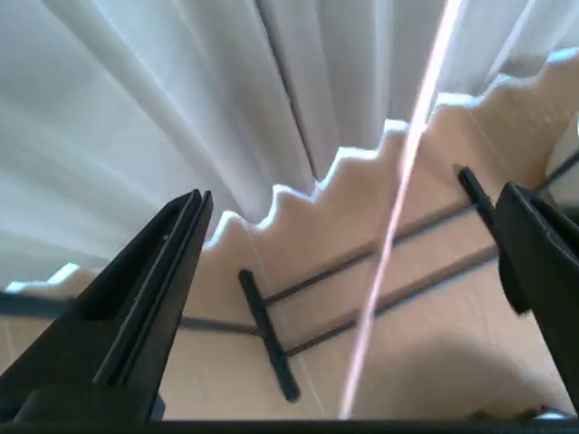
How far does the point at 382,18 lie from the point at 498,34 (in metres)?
0.394

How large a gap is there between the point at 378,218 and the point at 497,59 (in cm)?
55.8

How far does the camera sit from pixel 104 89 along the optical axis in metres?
0.650

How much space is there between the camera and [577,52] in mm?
1195

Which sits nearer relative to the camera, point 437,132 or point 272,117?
point 272,117

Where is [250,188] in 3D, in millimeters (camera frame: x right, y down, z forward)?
(-106, -78, 1101)

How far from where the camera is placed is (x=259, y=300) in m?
1.160

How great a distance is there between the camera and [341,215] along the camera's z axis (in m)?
1.206

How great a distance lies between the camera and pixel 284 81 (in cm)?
78.9

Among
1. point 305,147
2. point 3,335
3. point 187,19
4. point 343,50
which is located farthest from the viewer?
point 3,335

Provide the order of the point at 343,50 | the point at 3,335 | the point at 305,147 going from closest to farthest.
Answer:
the point at 343,50 < the point at 305,147 < the point at 3,335

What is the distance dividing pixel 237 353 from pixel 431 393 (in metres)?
0.553

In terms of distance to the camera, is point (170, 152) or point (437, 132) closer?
point (170, 152)

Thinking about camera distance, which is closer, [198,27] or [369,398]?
[198,27]

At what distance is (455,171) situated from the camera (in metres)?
1.179

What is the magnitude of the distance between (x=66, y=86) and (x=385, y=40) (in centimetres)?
57.7

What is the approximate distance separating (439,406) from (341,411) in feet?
0.857

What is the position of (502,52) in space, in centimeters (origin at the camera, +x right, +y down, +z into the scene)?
(57.6, -44.7, 101.2)

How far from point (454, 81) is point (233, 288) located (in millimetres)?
895

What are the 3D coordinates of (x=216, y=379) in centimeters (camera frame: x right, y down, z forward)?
(-20.7, 46.6, 114.3)

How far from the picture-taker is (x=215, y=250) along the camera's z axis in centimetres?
125.4

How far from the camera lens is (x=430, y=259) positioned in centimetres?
112.6

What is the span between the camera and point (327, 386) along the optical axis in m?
1.080
